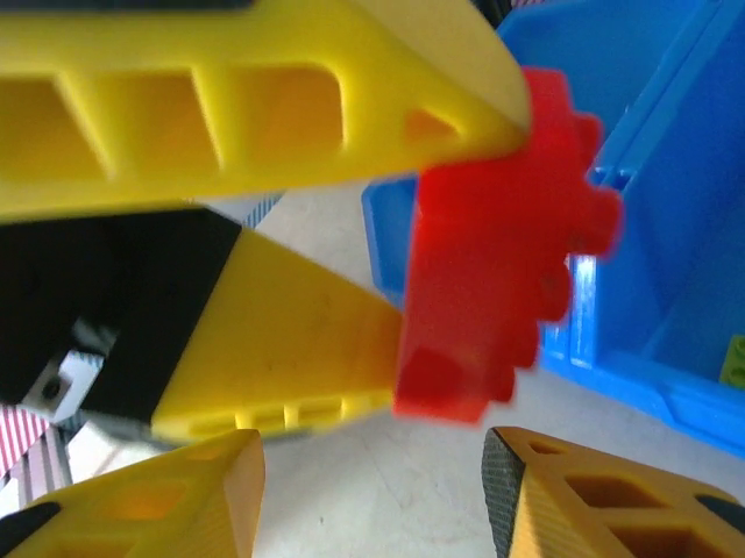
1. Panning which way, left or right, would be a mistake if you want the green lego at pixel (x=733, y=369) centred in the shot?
left
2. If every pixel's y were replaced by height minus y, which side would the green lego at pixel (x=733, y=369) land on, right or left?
right
